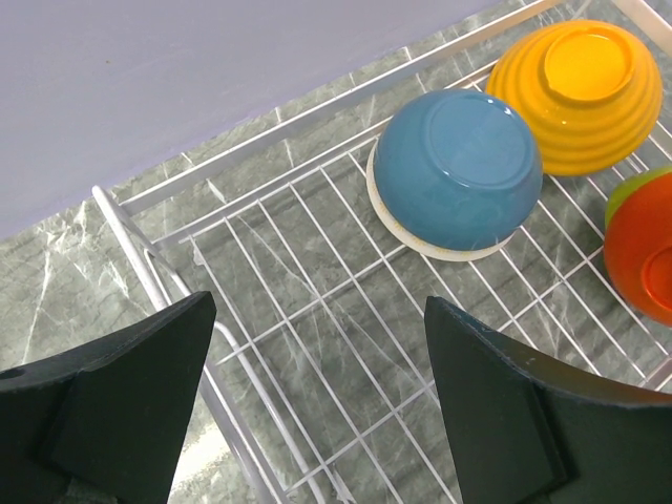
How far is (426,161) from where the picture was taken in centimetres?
24.7

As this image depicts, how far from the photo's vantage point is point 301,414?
0.947 ft

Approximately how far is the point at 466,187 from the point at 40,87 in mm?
257

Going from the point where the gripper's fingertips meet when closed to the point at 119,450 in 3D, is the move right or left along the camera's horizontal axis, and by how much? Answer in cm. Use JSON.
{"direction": "left", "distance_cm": 3.9}

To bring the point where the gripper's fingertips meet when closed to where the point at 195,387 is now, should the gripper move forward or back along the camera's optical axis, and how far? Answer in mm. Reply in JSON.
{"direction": "back", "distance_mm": 18}

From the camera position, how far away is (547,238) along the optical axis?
0.356 metres

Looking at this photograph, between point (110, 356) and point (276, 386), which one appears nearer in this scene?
point (110, 356)

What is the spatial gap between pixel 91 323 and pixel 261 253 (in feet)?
0.431

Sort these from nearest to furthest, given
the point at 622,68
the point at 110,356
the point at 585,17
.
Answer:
the point at 110,356 < the point at 622,68 < the point at 585,17

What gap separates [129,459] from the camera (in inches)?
3.52

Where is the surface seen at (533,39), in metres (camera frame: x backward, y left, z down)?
(-0.309, -0.152, -0.164)

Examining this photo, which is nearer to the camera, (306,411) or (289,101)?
(306,411)

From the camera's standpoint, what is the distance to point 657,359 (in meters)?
0.331

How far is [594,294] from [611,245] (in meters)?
0.081

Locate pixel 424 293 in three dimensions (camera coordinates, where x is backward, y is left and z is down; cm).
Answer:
(-32.8, -7.2, 3.1)

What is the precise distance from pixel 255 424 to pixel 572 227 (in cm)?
31.2

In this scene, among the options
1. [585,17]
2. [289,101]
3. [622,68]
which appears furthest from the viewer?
[585,17]

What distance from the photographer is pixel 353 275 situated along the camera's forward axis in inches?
12.80

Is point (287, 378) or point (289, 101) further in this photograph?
point (289, 101)

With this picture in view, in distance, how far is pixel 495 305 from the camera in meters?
0.331

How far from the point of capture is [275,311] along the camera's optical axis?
310mm

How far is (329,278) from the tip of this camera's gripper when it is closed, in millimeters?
174

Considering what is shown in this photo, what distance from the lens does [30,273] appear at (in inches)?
11.78

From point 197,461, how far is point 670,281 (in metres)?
0.317

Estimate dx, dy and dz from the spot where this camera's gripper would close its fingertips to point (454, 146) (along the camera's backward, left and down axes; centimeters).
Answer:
(-10.1, -7.9, -8.4)

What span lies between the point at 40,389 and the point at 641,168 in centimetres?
48.7

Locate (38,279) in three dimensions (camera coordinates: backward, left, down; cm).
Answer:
(-29.8, 21.8, 1.8)
